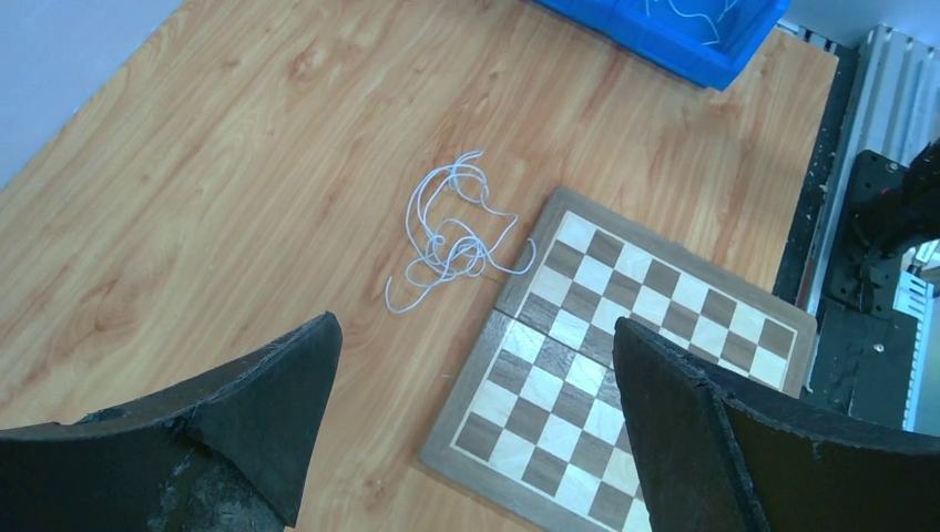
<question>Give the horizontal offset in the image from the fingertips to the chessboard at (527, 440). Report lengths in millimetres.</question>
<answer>42 mm right or so.</answer>
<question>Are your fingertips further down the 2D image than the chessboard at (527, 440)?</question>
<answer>No.</answer>
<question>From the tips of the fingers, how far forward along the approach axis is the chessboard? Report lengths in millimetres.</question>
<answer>Something like 61 mm.</answer>
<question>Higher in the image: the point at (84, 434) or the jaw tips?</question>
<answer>The jaw tips are higher in the image.</answer>
